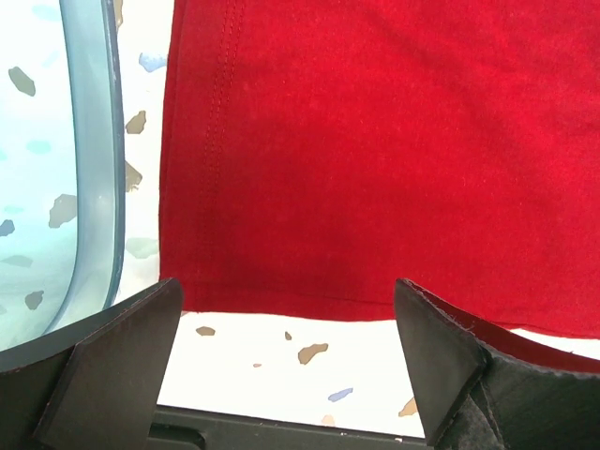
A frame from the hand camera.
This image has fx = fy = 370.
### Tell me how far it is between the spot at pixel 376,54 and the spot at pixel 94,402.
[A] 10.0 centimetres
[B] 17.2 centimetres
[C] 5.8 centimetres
B

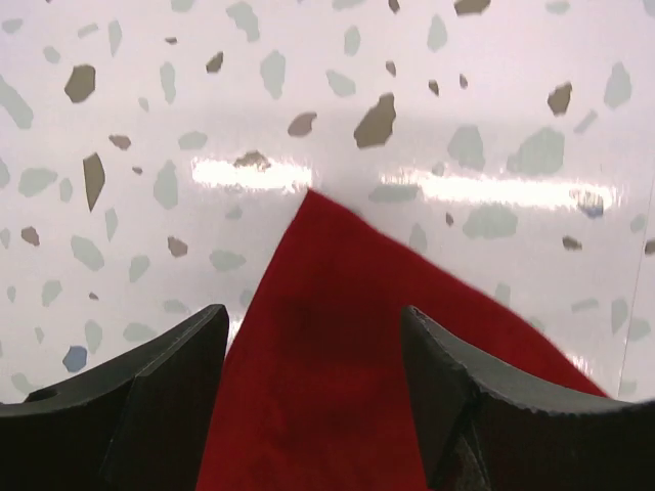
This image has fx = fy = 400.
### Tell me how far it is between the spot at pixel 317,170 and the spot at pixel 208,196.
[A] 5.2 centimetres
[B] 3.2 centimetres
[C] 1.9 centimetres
A

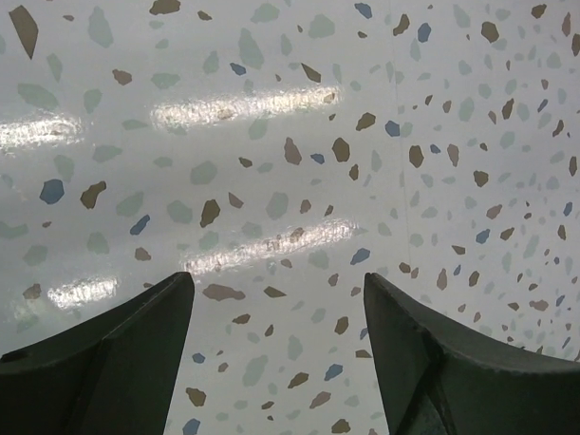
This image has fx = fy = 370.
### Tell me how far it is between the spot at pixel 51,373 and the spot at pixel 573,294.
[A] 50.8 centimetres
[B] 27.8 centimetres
A

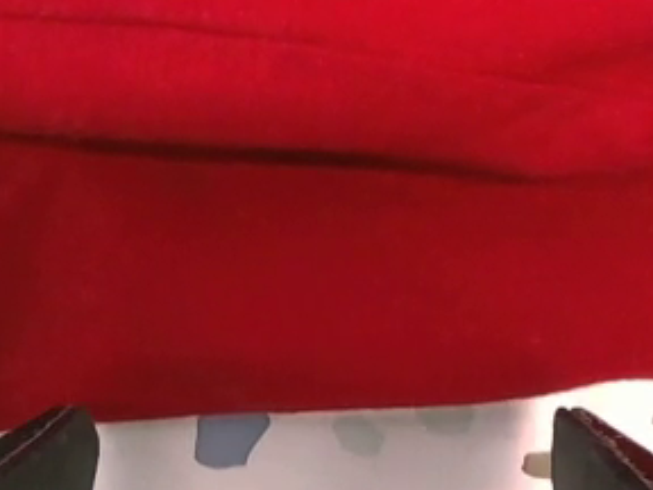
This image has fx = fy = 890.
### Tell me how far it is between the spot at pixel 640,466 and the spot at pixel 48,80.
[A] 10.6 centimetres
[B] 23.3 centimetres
A

